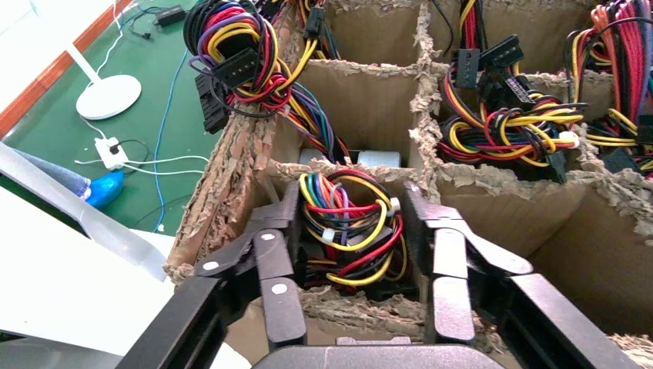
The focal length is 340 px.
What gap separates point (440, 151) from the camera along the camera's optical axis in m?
0.20

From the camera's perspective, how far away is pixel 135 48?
2357mm

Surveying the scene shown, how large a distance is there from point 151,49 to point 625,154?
8.936ft

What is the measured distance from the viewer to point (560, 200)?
0.17 m

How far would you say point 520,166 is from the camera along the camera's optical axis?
0.596 ft

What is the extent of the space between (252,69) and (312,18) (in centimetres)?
9.1

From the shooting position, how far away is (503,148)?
174 mm

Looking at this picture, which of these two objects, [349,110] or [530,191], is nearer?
[530,191]

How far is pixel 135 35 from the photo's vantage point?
245.4cm

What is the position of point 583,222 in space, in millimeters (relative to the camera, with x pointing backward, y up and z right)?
(-181, -19, 138)

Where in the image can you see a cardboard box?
(493, 223)

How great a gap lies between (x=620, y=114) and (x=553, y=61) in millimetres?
104

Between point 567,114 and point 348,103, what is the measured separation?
140 mm

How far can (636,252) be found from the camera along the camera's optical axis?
16.2 centimetres

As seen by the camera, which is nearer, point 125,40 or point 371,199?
point 371,199

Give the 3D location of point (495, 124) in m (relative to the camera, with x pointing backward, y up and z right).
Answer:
(-0.172, 0.032, 0.086)

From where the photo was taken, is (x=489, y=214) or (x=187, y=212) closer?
(x=187, y=212)

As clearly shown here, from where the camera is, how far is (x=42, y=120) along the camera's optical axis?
2103 millimetres
